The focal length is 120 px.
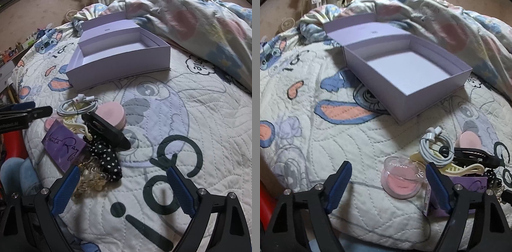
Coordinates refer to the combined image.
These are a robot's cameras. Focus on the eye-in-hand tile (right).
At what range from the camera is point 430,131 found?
15.5cm

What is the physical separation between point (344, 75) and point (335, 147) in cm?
17.5

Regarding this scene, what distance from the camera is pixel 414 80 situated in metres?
0.241

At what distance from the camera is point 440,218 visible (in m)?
0.102

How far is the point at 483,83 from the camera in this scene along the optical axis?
0.292 m

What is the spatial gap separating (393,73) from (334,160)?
8.38 inches

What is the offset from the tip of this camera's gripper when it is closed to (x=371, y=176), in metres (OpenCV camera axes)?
(-0.019, 0.021, 0.006)

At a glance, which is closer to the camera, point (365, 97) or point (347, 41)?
point (365, 97)

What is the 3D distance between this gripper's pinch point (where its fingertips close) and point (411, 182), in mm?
41

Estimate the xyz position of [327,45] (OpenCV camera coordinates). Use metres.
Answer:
(-0.250, -0.344, 0.376)

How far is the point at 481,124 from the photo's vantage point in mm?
198

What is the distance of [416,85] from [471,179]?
19.9cm

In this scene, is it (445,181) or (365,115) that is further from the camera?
(365,115)

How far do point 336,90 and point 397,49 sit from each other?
0.235 m

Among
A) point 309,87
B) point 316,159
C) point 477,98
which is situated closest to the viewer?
point 316,159

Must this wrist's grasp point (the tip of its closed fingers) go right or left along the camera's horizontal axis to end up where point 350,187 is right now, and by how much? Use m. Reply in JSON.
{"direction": "left", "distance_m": 0.044}

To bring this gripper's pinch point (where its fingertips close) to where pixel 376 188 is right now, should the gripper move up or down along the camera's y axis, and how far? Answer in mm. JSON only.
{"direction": "down", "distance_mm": 33}

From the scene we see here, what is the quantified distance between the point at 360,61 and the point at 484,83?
0.416 meters

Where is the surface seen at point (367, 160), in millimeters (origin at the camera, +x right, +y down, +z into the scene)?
(-24, 44, 147)

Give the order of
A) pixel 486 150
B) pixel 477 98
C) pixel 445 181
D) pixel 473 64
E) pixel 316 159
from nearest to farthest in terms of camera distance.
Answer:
pixel 445 181 < pixel 316 159 < pixel 486 150 < pixel 477 98 < pixel 473 64

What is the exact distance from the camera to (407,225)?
0.100 metres

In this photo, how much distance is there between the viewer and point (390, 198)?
120 mm

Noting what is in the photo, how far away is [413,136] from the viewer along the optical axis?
17.5 cm

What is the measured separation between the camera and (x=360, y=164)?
0.142m

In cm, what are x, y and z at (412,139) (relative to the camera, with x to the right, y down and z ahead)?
(3.9, 2.0, 17.2)

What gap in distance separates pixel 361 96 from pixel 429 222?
224mm

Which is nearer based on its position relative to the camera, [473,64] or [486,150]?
[486,150]
